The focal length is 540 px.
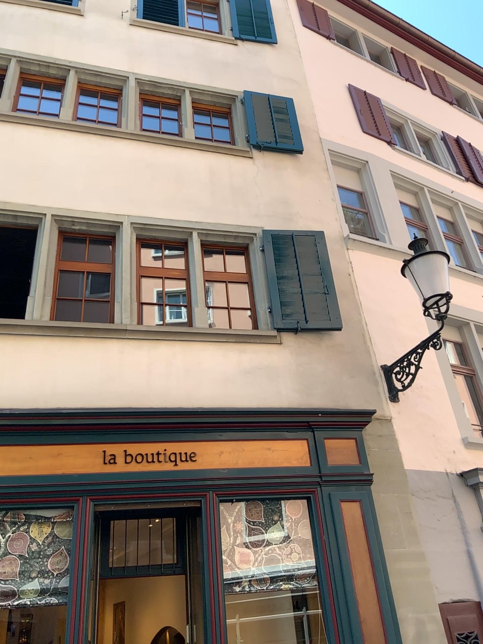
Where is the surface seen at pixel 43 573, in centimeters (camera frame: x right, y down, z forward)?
(-155, 197, 418)

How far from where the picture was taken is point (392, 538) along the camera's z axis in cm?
481

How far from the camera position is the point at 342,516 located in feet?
15.5

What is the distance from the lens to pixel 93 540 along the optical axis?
14.1 feet

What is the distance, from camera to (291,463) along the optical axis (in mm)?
4938

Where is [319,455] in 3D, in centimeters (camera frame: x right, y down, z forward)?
(71, 125, 497)

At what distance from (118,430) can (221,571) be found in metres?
1.45

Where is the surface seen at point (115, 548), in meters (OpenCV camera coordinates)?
(-1.04, 1.87, 4.41)

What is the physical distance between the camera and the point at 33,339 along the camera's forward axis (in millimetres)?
4957

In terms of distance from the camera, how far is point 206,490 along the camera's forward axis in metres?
4.62

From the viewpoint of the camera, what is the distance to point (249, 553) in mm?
4594

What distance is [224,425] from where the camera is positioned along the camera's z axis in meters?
4.97

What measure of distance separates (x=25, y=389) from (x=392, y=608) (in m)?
3.60

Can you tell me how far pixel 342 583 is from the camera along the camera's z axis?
443cm

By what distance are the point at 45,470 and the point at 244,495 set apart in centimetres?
169
